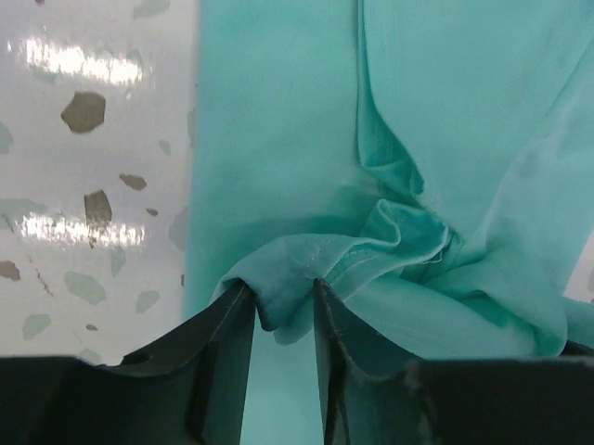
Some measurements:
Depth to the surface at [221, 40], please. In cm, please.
approximately 15.2 cm
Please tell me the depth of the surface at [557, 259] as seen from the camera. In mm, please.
approximately 227 mm
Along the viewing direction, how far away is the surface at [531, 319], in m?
approximately 0.174 m
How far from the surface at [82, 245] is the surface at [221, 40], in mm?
approximately 110 mm
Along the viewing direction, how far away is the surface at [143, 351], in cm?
approximately 7.7 cm
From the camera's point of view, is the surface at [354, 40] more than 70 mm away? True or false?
true
